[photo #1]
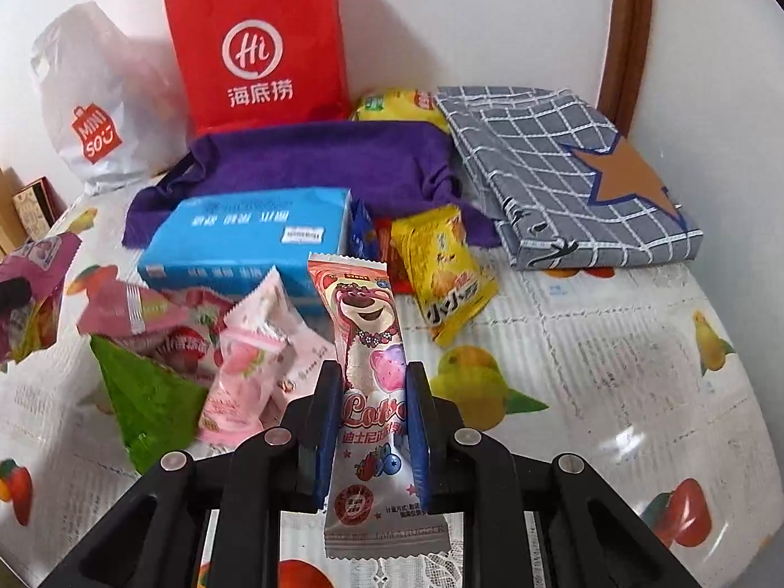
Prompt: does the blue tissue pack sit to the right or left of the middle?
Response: left

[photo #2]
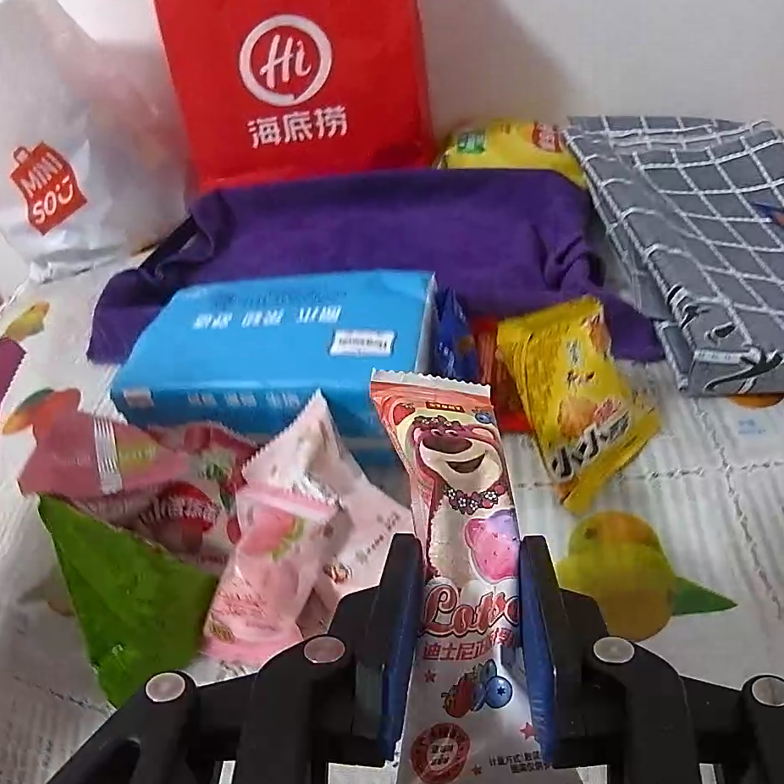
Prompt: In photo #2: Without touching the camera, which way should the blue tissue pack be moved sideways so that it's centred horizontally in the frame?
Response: right

